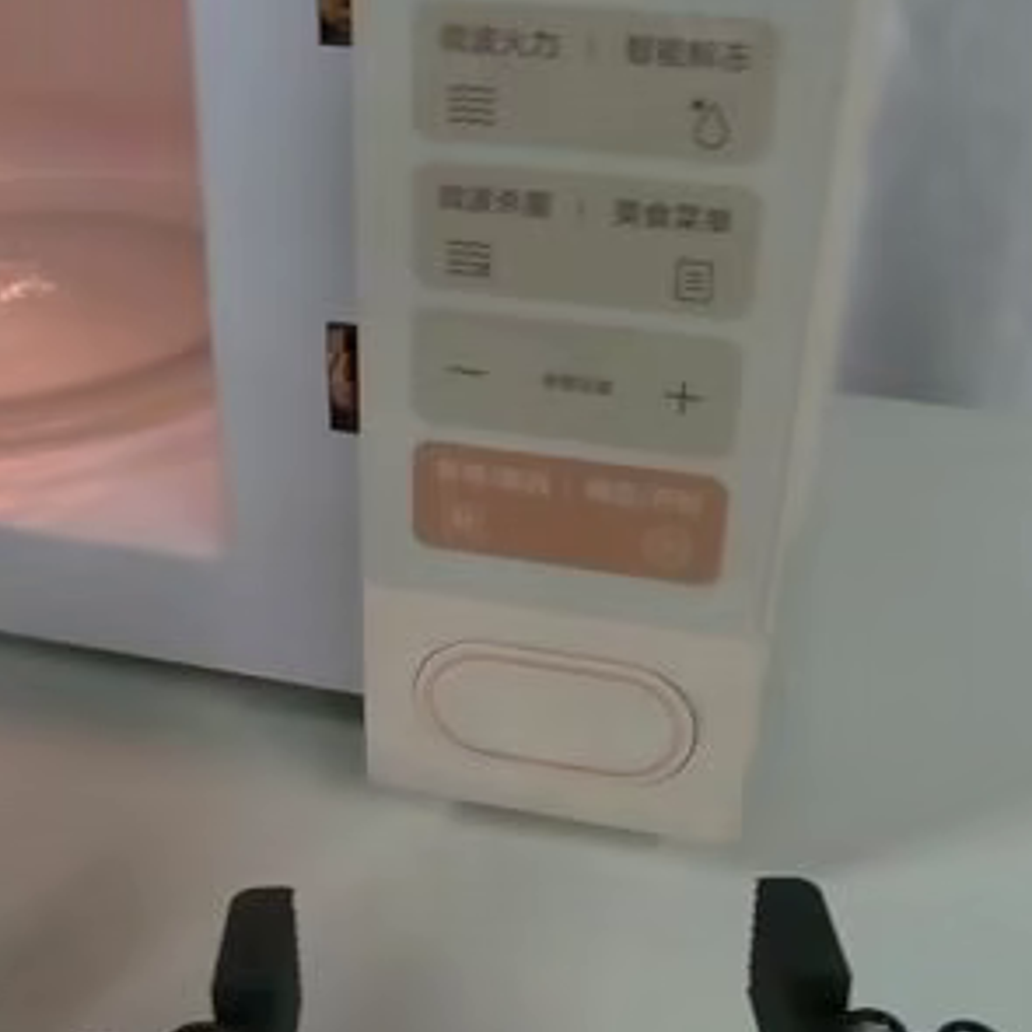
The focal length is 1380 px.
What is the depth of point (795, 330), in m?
0.230
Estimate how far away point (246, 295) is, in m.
0.263
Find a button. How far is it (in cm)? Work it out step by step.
Pixel: (557, 715)
Opposite edges: (419, 688), (698, 735)
Apparent span = sqrt((698 - 419)^2 + (735 - 688)^2) = 283 px
Actual span ≈ 5.7 cm
Depth = focal length * actual span / apparent span = 1380 * 5.7 / 283 = 27.8 cm
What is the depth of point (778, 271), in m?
0.226
